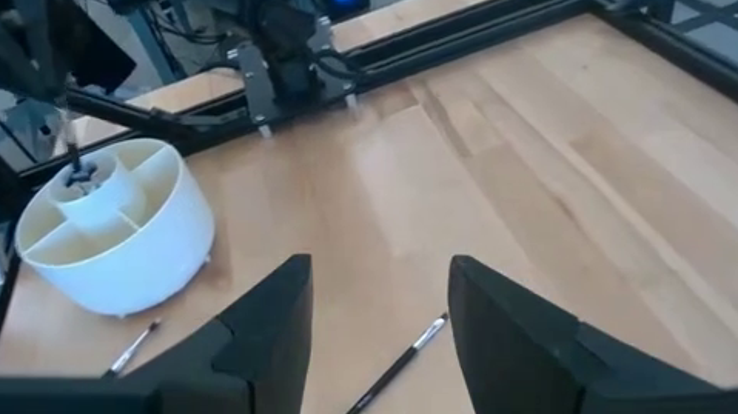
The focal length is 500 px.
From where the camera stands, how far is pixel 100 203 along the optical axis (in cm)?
38.1

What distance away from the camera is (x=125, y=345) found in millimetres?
414

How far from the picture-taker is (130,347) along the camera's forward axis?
408 mm

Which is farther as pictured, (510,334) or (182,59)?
(182,59)

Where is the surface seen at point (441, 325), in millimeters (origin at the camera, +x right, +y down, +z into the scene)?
(53, 87, 374)

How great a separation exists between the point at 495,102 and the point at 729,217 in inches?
9.30

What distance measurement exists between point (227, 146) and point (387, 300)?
299 mm

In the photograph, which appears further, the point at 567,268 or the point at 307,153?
the point at 307,153

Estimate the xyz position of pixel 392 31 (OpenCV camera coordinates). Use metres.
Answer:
(0.031, -0.241, 0.687)

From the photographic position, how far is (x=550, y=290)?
37.8 centimetres

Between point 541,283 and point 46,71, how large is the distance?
36.2 centimetres

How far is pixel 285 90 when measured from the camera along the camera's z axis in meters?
0.58

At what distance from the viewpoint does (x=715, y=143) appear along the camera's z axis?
0.44 meters

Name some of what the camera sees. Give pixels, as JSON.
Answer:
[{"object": "thin brush", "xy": [73, 157]}]

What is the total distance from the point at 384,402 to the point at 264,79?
427 millimetres

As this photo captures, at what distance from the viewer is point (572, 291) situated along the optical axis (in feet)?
1.22

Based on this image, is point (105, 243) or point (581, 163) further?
point (581, 163)

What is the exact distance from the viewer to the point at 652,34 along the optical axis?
1.790ft
